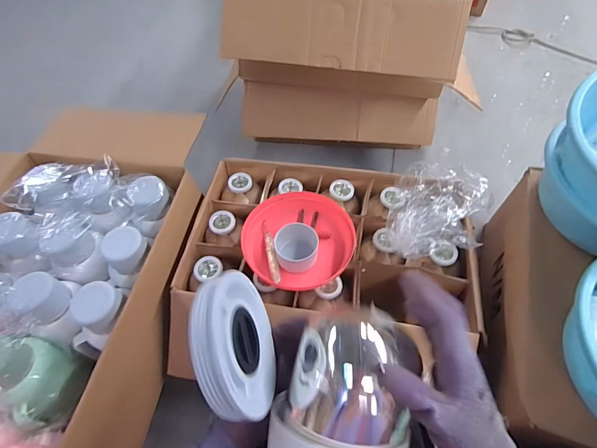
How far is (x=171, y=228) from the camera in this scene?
2.420ft

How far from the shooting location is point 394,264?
2.612 feet

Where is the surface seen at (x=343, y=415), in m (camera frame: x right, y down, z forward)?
(0.039, 0.168, 0.317)

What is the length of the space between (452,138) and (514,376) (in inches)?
34.19

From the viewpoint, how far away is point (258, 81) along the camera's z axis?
41.62 inches

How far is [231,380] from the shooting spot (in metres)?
0.29

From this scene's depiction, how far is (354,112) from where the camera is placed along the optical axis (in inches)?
42.24

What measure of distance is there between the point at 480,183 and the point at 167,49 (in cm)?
157.4

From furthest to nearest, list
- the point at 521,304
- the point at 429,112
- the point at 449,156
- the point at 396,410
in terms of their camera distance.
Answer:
1. the point at 449,156
2. the point at 429,112
3. the point at 521,304
4. the point at 396,410

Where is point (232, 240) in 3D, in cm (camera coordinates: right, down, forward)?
(-15.2, 3.9, 83.2)

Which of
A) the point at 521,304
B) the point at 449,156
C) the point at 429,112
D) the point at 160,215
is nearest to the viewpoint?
the point at 521,304

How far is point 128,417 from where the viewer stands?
2.126ft

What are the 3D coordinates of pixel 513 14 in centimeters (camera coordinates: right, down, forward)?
(98.9, -96.7, 167.7)

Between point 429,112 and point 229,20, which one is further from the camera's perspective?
point 429,112

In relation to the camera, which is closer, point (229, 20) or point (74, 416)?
point (74, 416)

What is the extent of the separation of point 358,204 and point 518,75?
111.2cm

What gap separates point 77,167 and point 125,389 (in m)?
0.53

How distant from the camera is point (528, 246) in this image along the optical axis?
0.77 meters

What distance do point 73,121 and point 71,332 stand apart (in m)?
0.54

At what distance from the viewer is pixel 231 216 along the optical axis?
82.0 cm

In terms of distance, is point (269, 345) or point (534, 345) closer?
point (269, 345)

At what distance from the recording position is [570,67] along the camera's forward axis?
1.50 m

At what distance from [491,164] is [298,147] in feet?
2.15
